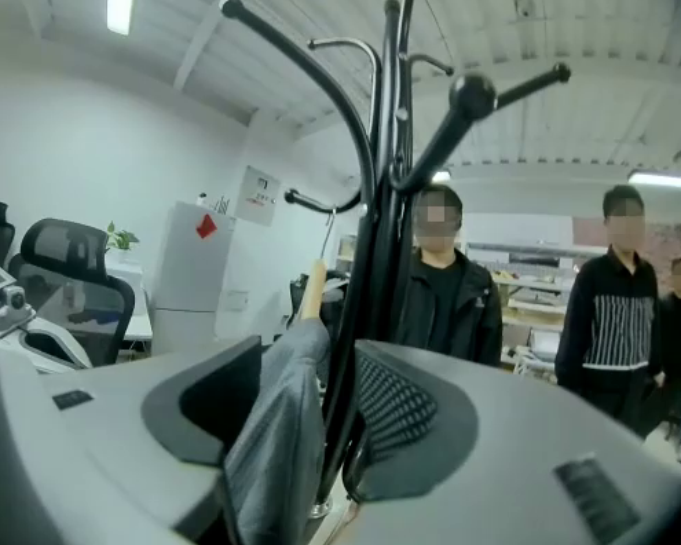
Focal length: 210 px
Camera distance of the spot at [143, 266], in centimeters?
135.9
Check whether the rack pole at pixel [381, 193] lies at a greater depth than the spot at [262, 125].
No
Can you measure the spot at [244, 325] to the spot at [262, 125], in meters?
2.260
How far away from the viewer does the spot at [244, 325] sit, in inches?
84.7
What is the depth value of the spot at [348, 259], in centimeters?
328.6
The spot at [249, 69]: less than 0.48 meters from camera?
No
